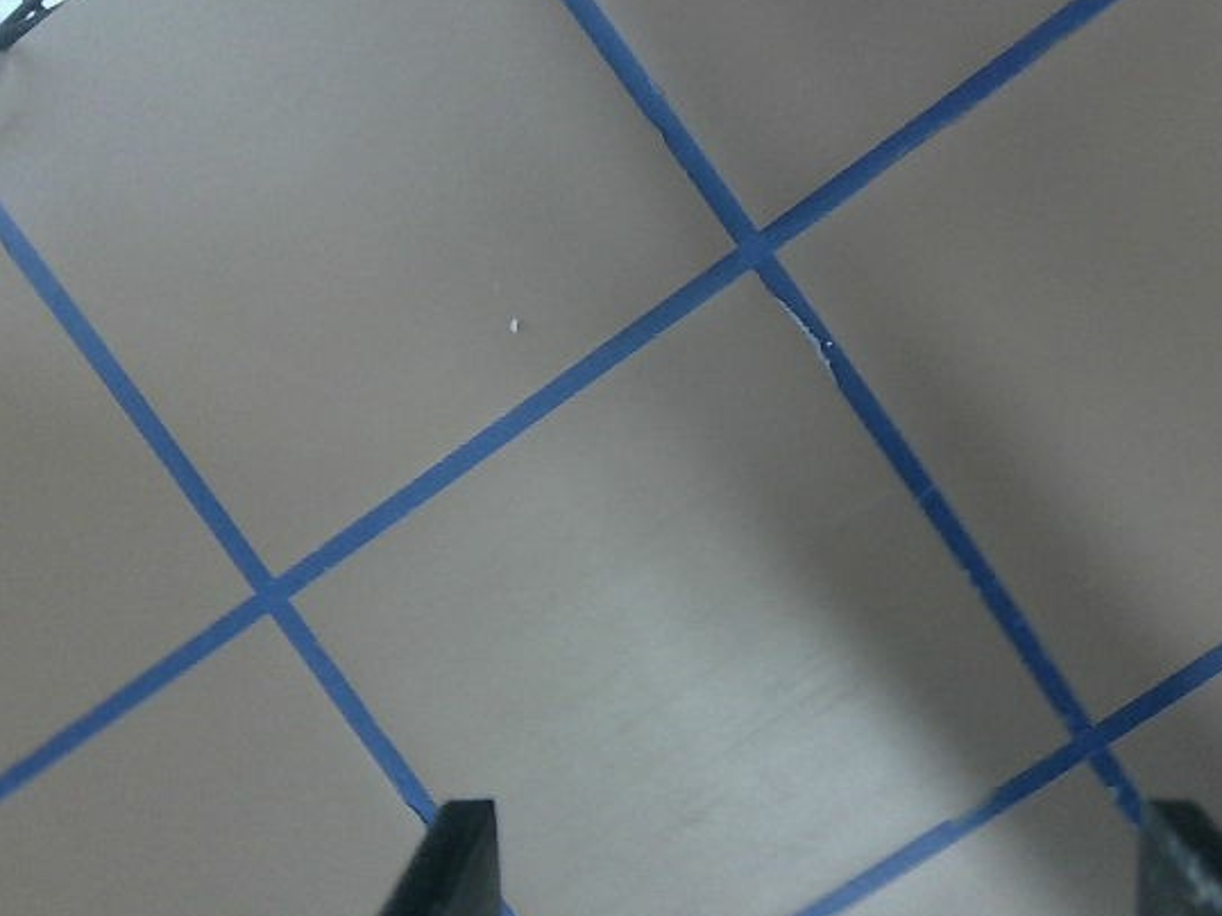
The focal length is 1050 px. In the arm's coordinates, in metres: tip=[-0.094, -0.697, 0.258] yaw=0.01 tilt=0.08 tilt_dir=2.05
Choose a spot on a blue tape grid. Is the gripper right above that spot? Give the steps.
Blue tape grid: at (1093, 738)
Where the gripper would land: (789, 560)
Gap right in the picture: about 0.121 m
Gap up in the picture: about -0.075 m
Picture right, in the arm's axes = (cos(yaw), sin(yaw)) = (cos(0.01), sin(0.01)) = (1.000, 0.010)
Picture up, in the arm's axes = (-sin(yaw), cos(yaw)) = (-0.010, 1.000)
Move = gap right * picture right + gap up * picture up = 0.121 * (1.000, 0.010) + (-0.075) * (-0.010, 1.000) = (0.122, -0.074) m
New position = tip + move = (-0.094, -0.697) + (0.122, -0.074) = (0.028, -0.771) m
Distance to move = sqrt(0.122^2 + (-0.074)^2) = 0.143 m
Lined up (within 0.02 m)? 0.143 >= 0.02, so no
